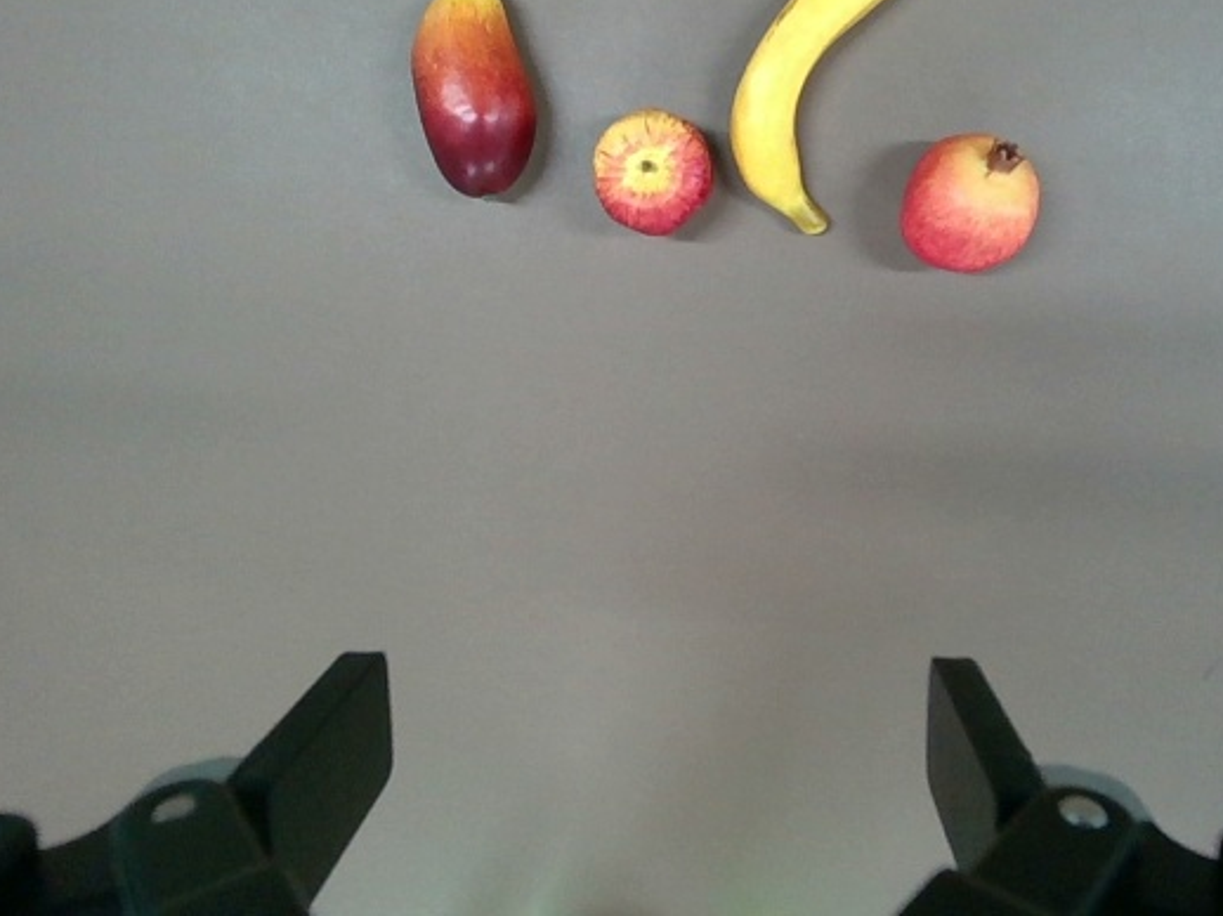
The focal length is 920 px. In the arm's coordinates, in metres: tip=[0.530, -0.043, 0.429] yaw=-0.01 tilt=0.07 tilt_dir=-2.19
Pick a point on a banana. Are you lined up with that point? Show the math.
Banana: pixel (775, 72)
Going straight down, the gripper lands at: (726, 359)
Gap right in the image ≈ 0.031 m
Gap up in the image ≈ 0.173 m
Image right, in the arm's axes = (cos(yaw), sin(yaw)) = (cos(-0.01), sin(-0.01)) = (1.000, -0.010)
Image up, in the arm's axes = (-sin(yaw), cos(yaw)) = (0.010, 1.000)
Move = gap right · image right + gap up · image up = 0.031 · (1.000, -0.010) + 0.173 · (0.010, 1.000) = (0.033, 0.173) m
Goal = tip + move = (0.530, -0.043) + (0.033, 0.173) = (0.563, 0.130) m
Distance to move = √(0.033² + 0.173²) = 0.176 m
Lined up (within 0.02 m)? 0.176 ≥ 0.02, so no
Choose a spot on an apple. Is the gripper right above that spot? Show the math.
Apple: pixel (655, 173)
Going straight down, the gripper lands at: (726, 359)
Gap right in the image ≈ -0.036 m
Gap up in the image ≈ 0.116 m
Image right, in the arm's axes = (cos(yaw), sin(yaw)) = (cos(-0.01), sin(-0.01)) = (1.000, -0.010)
Image up, in the arm's axes = (-sin(yaw), cos(yaw)) = (0.010, 1.000)
Move = gap right · image right + gap up · image up = -0.036 · (1.000, -0.010) + 0.116 · (0.010, 1.000) = (-0.035, 0.116) m
Goal = tip + move = (0.530, -0.043) + (-0.035, 0.116) = (0.495, 0.073) m
Distance to move = √((-0.035)² + 0.116²) = 0.121 m
Lined up (within 0.02 m)? 0.121 ≥ 0.02, so no
